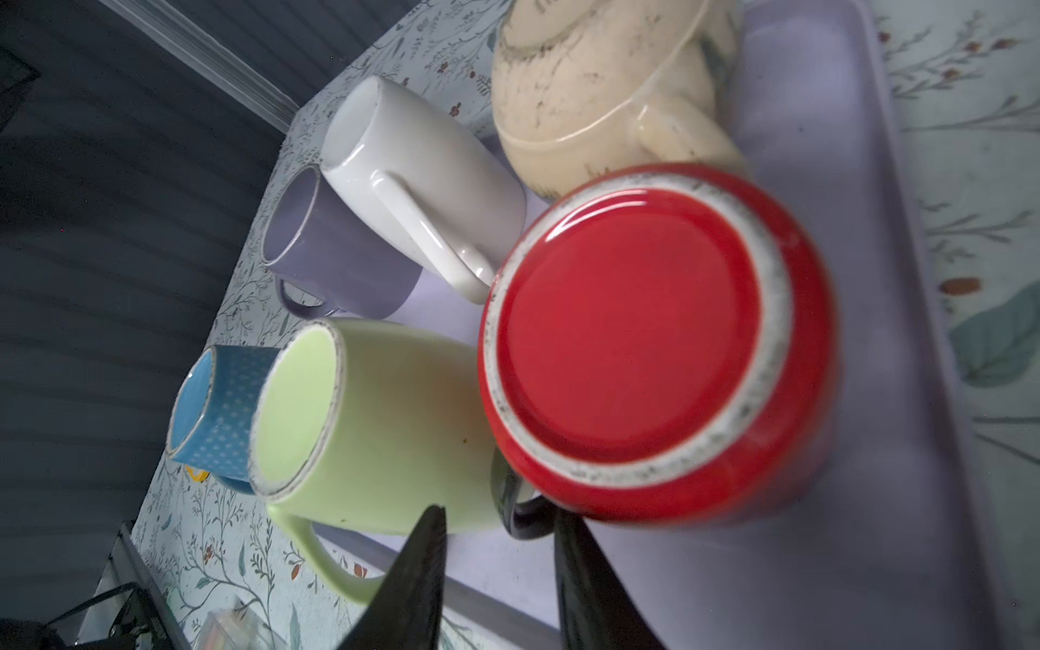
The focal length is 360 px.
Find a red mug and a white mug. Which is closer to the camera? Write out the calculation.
Red mug: pixel (658, 326), depth ≈ 7.6 cm
White mug: pixel (417, 177), depth ≈ 18.0 cm
Depths: 7.6 < 18.0
Closer to the camera: red mug
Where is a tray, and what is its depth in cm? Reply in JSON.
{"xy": [872, 567], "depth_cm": 10.3}
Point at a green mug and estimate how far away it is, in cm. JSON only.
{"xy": [370, 436], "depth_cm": 11.5}
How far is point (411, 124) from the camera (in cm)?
17.6
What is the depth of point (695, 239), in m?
0.076
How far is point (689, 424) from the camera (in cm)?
6.6
